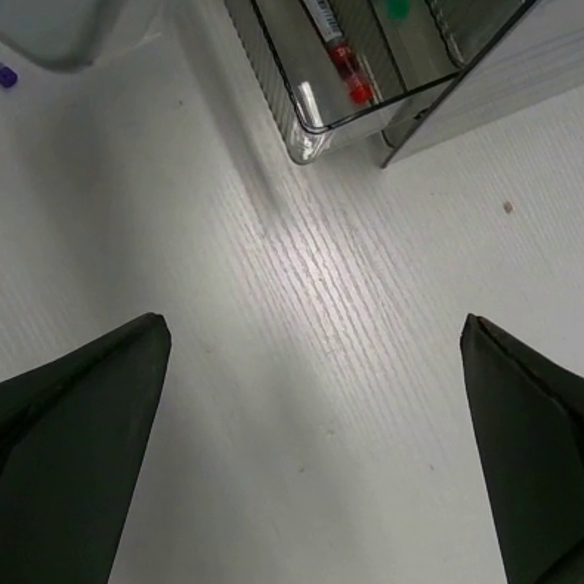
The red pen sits 162 millimeters from the gripper's fingertips.
